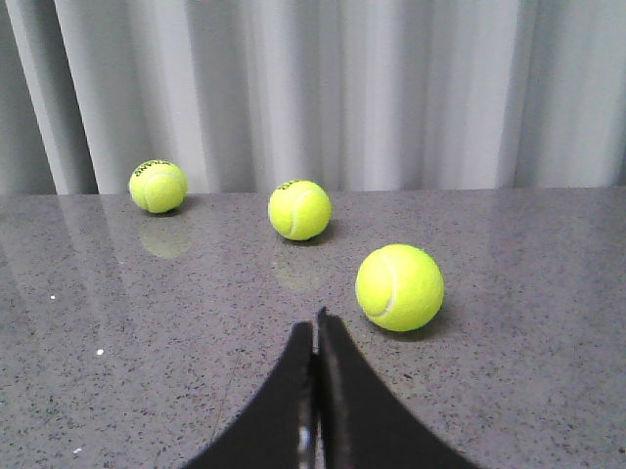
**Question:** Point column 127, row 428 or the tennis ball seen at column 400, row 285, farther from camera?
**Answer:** The tennis ball seen at column 400, row 285.

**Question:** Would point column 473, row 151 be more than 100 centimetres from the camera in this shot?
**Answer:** no

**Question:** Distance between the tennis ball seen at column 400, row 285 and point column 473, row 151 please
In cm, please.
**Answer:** Around 37.6 centimetres, point to point.

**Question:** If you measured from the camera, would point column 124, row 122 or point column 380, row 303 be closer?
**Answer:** point column 380, row 303

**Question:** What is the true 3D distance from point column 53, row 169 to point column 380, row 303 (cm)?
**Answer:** Around 54.9 centimetres.

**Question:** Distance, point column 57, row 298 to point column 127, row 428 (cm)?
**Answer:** That's roughly 19.9 centimetres.

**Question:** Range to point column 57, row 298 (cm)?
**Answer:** About 45.0 centimetres from the camera.

